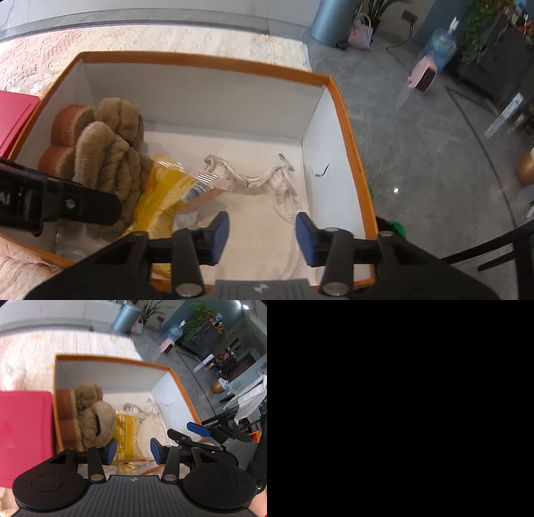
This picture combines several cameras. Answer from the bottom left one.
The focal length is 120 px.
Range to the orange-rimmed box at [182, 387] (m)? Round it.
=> 0.32 m.
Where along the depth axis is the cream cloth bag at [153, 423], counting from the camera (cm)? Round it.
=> 33 cm.
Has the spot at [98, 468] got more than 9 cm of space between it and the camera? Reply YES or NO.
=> NO.
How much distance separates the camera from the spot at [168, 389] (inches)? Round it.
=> 14 in.
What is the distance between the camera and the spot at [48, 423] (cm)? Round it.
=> 10 cm.
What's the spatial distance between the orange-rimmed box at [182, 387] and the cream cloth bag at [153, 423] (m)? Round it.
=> 0.13 m.
